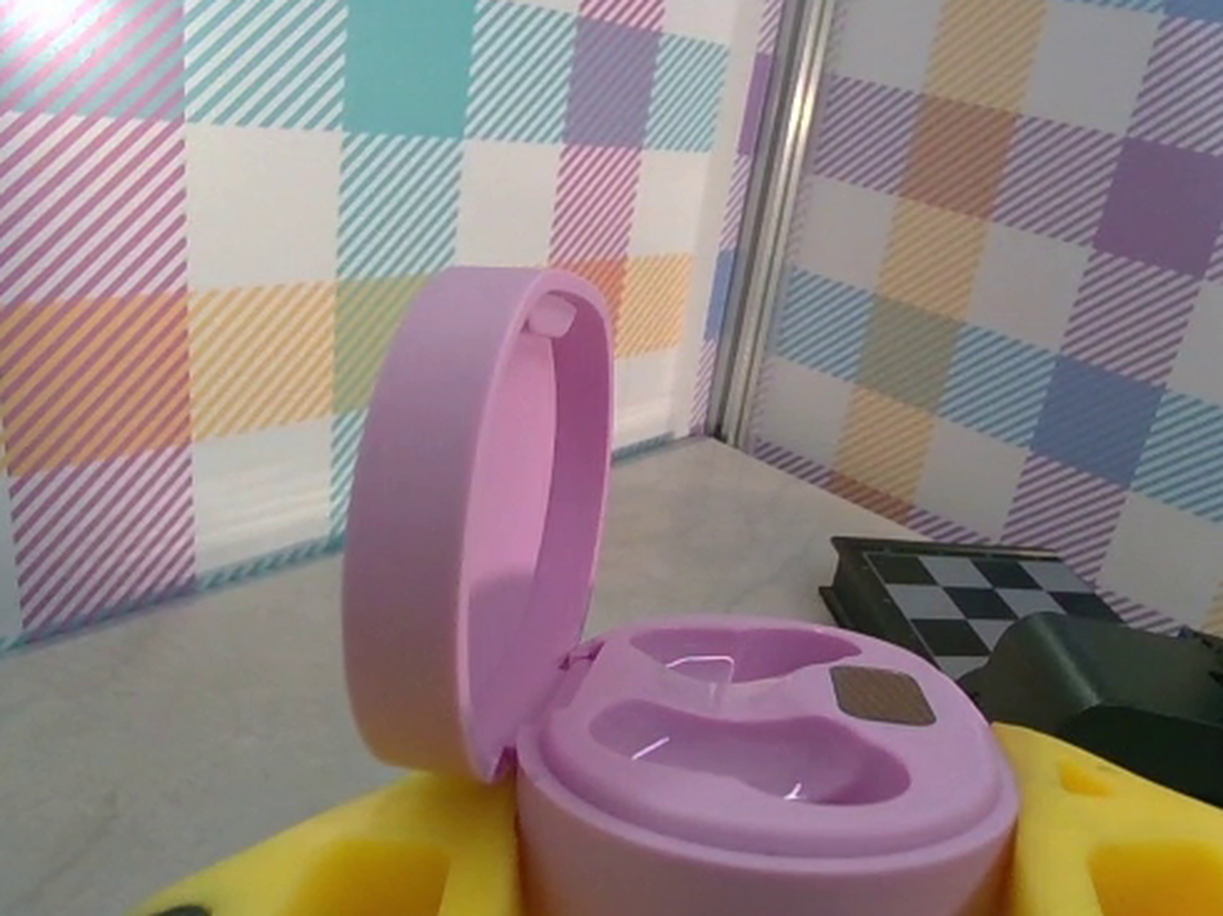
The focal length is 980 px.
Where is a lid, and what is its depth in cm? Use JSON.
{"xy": [487, 428], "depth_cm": 6.1}
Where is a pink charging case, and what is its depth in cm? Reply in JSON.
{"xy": [769, 807], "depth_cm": 6.4}
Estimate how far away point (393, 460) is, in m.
0.061
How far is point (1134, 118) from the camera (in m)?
0.740
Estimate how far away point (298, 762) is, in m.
0.447
